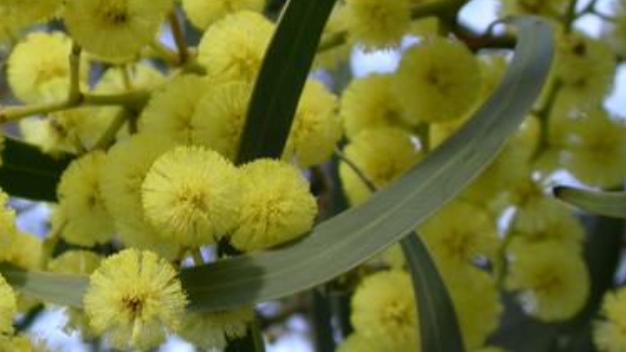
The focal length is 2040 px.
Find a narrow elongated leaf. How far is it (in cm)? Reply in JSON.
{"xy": [363, 218], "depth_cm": 26.0}
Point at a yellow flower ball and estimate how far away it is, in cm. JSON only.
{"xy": [135, 300], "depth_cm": 24.5}
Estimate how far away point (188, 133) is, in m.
0.27
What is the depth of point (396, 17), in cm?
29.5
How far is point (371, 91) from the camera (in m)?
0.31
